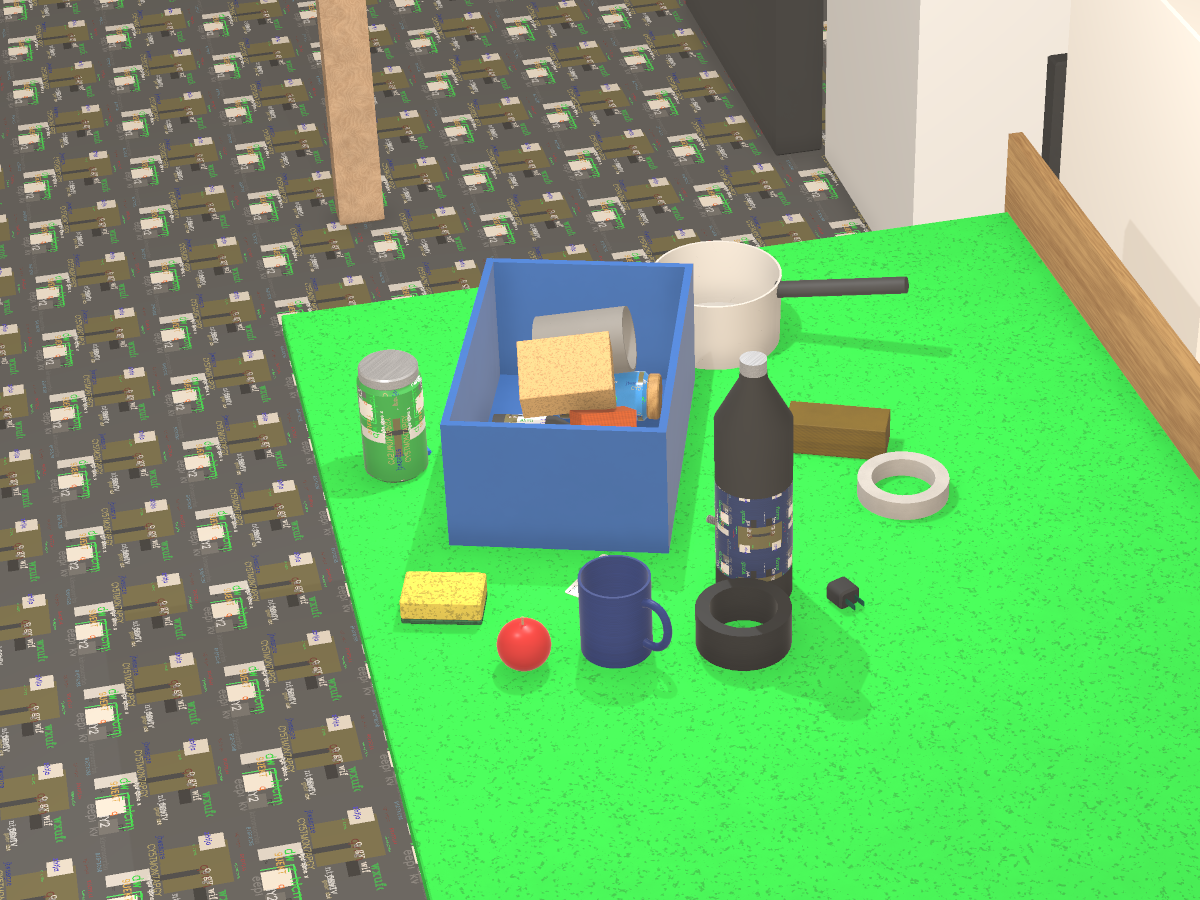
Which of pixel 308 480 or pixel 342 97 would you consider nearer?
pixel 308 480

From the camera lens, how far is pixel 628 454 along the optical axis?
10.559 ft

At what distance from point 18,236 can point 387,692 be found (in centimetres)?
249.2

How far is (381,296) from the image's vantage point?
510.4 cm

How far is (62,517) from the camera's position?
455.7cm

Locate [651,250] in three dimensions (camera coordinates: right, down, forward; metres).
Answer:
(0.095, -0.369, 5.210)

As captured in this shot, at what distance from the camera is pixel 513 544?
3308mm

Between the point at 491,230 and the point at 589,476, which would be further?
the point at 491,230

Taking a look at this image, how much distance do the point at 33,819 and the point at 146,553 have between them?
63.3 centimetres

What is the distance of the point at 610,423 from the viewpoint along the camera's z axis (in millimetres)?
3333

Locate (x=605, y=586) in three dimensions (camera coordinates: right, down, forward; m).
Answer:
(0.006, 0.153, 3.147)

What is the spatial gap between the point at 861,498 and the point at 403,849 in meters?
0.918

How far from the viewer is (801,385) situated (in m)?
3.582

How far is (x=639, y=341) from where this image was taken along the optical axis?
3570 mm

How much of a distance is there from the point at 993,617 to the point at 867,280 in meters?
0.575

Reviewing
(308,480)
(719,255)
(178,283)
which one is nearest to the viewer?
(719,255)

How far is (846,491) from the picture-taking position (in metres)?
3.384
